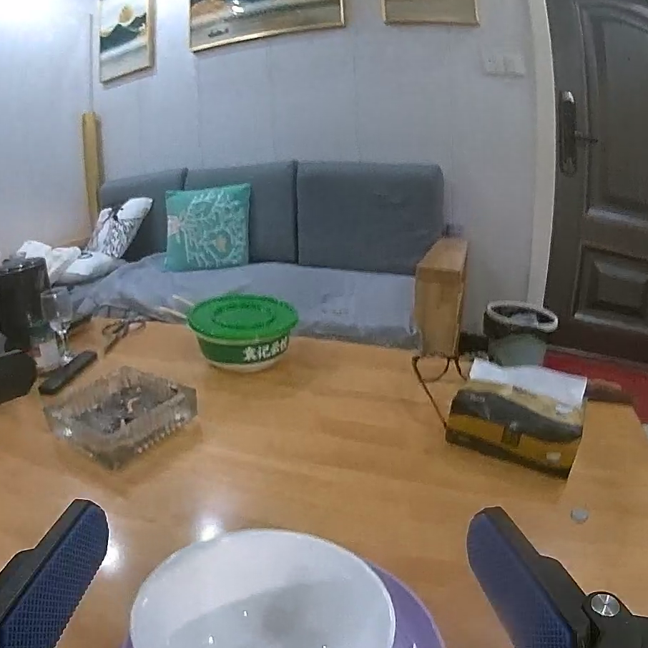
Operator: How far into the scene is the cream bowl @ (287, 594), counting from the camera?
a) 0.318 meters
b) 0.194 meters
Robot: b
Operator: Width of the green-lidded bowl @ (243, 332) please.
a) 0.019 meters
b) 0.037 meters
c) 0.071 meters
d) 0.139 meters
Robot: d
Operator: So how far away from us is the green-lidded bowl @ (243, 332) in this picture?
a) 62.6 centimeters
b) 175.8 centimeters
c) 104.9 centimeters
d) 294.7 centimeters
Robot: a
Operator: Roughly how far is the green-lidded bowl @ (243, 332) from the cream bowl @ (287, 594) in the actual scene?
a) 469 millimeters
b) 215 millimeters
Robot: a
